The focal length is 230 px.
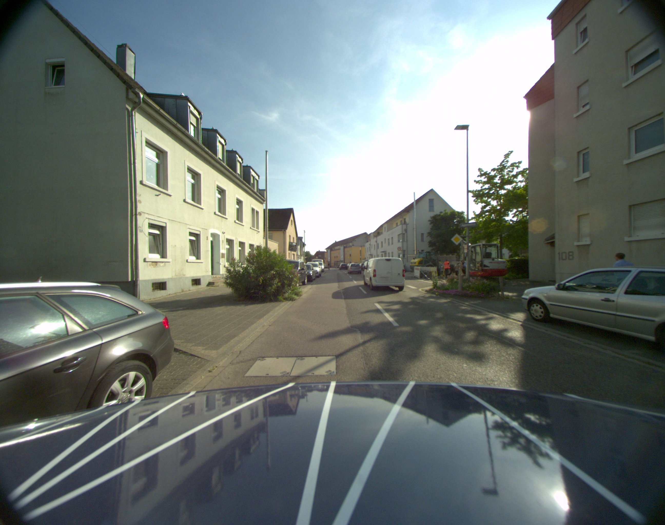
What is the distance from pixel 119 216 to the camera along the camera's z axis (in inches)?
330

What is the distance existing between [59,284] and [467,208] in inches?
677

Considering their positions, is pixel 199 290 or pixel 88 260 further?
pixel 199 290

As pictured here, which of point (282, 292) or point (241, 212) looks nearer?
point (282, 292)

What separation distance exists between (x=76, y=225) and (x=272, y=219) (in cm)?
2724

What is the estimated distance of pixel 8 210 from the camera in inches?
335

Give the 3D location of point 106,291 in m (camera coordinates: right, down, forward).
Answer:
(-8.24, 0.94, 8.47)

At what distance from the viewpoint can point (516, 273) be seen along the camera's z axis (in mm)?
20249

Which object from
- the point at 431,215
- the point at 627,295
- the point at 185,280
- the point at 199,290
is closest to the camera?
the point at 627,295

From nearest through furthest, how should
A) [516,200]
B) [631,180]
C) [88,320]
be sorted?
1. [88,320]
2. [631,180]
3. [516,200]

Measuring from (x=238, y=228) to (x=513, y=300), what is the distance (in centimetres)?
1741

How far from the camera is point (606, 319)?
13.9 feet

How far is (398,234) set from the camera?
40049 millimetres

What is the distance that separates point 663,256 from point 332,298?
36.7ft

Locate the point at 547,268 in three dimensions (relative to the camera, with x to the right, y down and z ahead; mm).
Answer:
(14071, 194, 15346)

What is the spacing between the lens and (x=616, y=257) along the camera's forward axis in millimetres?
8644

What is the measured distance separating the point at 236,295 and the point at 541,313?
9.80 meters

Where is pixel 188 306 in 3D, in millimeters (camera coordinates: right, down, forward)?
(-5483, 1548, 8810)

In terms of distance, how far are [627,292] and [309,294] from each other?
1075cm

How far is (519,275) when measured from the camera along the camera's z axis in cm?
2016

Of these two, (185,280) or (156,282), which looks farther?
(185,280)

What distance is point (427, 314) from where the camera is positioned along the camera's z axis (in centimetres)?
777

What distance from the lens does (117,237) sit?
330 inches
